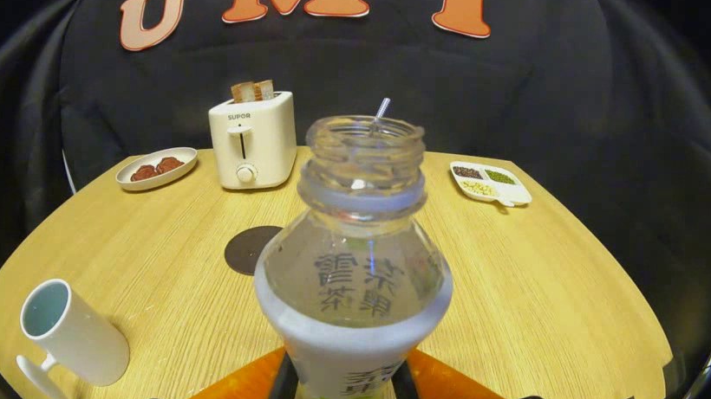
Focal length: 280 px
Q: What distance separates the white toaster seen at <252, 140> from the camera?
[A] 69 centimetres [B] 42 centimetres
A: [B] 42 centimetres
Q: What depth would a depth sensor at the camera report for the dark round coaster seen at <249, 249>?
[A] 19 centimetres [B] 33 centimetres
A: [B] 33 centimetres
Q: The spot at <181, 166> is how far from the camera?
[A] 28 centimetres [B] 91 centimetres [C] 51 centimetres
A: [C] 51 centimetres
Q: Looking at this photo, is the wooden table seen at <546, 300> farther from the camera than the small plate seen at <157, 168>?
[A] Yes [B] No
A: [B] No
Q: Tell me which of the spot at <395, 222> and the spot at <202, 281> sits nearer to the lens.
[A] the spot at <202, 281> [B] the spot at <395, 222>
A: [B] the spot at <395, 222>
